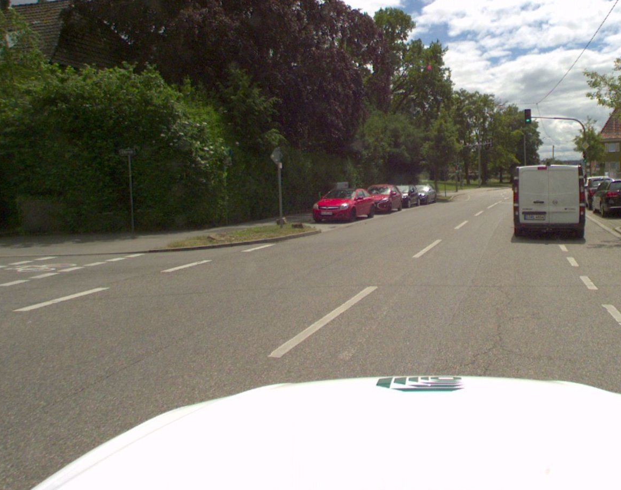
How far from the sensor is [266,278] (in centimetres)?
909

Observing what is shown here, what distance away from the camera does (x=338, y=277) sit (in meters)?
8.61

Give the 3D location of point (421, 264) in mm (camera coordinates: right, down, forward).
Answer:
(2062, 358, 9402)

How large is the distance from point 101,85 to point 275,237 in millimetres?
8035

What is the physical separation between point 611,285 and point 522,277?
4.35ft

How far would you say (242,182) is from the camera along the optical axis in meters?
22.0

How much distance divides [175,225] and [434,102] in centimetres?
4222

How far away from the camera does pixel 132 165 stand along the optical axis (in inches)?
752

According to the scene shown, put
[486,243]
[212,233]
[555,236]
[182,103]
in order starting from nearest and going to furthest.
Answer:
[486,243] → [555,236] → [212,233] → [182,103]

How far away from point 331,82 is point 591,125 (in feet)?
70.5

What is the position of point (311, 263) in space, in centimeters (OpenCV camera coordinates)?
(11, 33, 1036)

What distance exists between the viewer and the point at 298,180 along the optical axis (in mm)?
26764

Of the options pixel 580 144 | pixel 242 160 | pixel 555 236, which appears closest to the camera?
pixel 555 236

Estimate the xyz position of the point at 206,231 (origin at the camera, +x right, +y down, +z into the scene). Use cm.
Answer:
(-348, -57, 1952)

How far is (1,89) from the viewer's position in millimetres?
21270

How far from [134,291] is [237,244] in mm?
6093

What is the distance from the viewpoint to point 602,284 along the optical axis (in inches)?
279

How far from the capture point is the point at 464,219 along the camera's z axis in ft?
62.6

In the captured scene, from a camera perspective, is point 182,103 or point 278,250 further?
point 182,103

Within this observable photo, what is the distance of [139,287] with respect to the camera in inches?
372

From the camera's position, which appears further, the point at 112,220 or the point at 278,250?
the point at 112,220

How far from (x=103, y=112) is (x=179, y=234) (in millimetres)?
4909

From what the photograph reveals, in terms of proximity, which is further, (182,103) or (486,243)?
(182,103)
